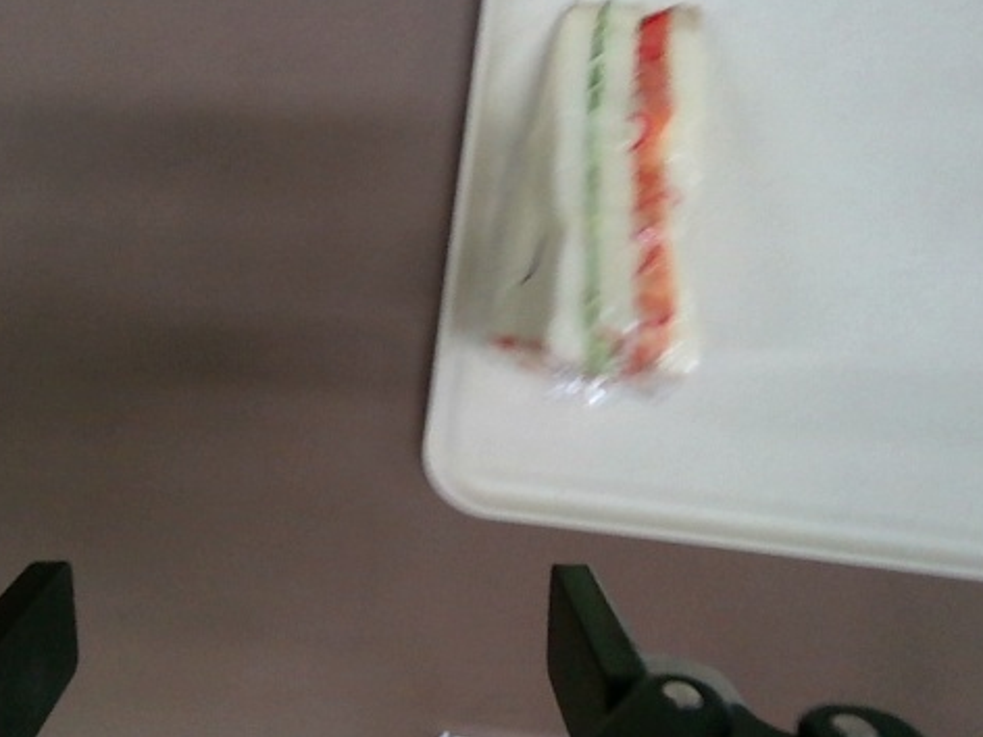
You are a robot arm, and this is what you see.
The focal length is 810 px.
- Locate a sandwich and estimate the distance from the camera (m).
- column 615, row 192, 0.276 m
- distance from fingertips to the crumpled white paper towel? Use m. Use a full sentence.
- I don't see a crumpled white paper towel.
- Point to the tray, then give the depth in m.
- column 871, row 431, 0.351 m
